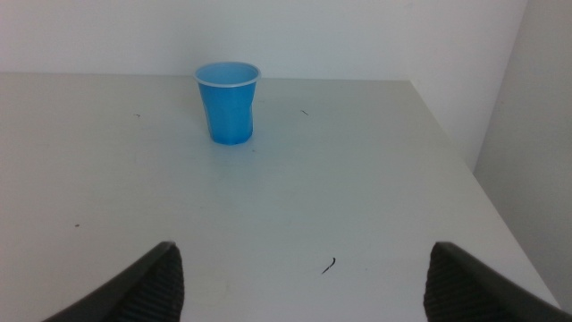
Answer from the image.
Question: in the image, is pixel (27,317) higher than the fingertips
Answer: No.

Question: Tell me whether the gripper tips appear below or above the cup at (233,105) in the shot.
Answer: Below.

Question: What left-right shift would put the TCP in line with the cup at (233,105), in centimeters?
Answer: Left: 6.2 centimeters.

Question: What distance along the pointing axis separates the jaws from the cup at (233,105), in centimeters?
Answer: 31.8 centimeters.

